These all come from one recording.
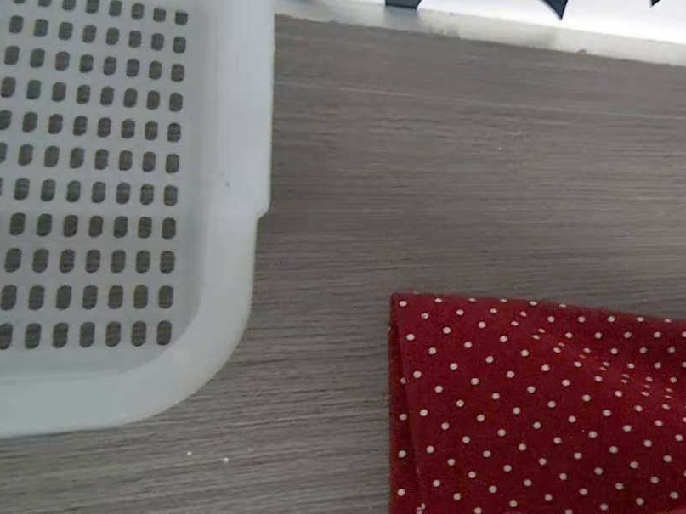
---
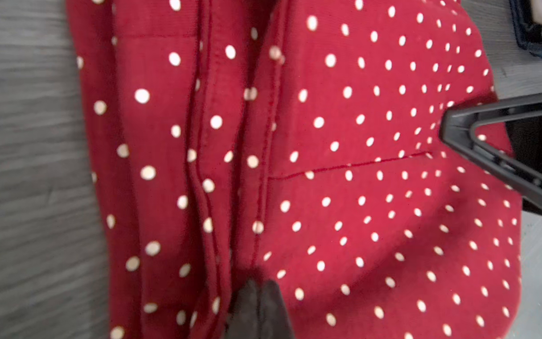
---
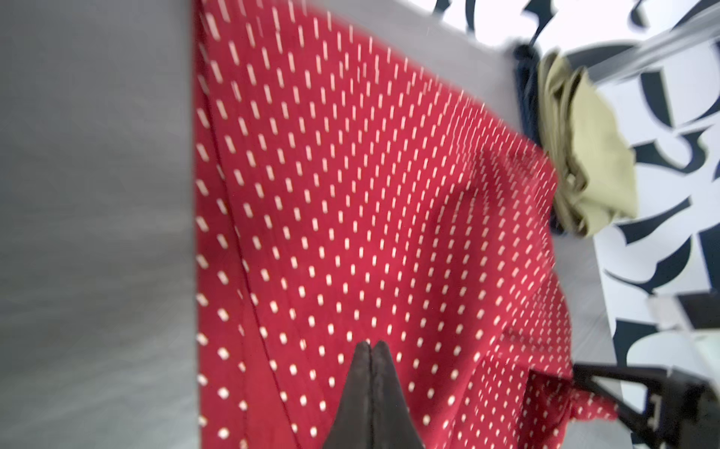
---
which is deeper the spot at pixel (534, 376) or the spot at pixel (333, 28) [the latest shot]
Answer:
the spot at pixel (534, 376)
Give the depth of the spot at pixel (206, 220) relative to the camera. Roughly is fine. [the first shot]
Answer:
21 cm
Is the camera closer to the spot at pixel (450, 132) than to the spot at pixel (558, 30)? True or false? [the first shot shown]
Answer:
true
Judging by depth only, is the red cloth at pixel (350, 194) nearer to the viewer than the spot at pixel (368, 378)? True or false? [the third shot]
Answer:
false
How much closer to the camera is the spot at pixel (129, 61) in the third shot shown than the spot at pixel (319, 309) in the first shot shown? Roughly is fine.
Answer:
19 cm
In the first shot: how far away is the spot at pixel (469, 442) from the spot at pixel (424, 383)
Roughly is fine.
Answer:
3 cm
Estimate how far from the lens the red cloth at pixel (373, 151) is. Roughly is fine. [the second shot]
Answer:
14 cm
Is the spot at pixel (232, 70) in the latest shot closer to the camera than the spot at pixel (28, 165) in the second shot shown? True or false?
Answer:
false
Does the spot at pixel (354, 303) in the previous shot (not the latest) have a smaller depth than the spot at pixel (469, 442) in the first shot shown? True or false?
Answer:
true
